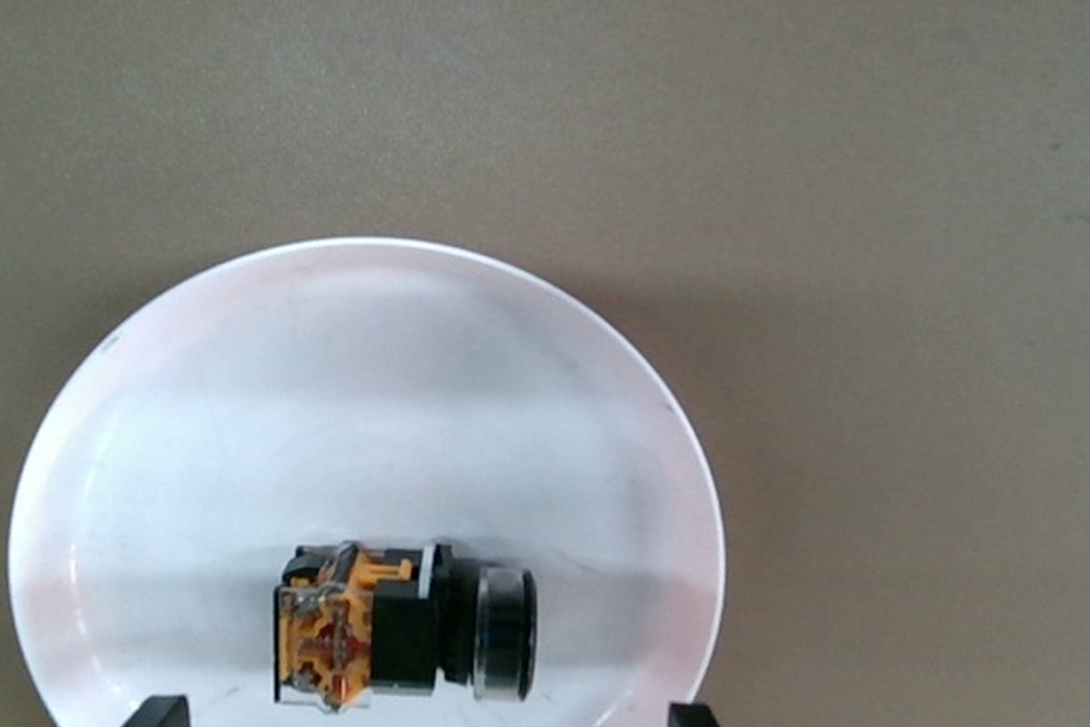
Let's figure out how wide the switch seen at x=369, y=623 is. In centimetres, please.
3.7 cm
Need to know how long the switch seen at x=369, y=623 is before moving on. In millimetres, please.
66 mm
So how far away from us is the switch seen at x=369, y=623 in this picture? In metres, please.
0.203 m
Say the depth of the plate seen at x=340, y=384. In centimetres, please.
21.2 cm
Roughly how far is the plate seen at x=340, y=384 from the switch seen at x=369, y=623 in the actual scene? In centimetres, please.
6.2 cm
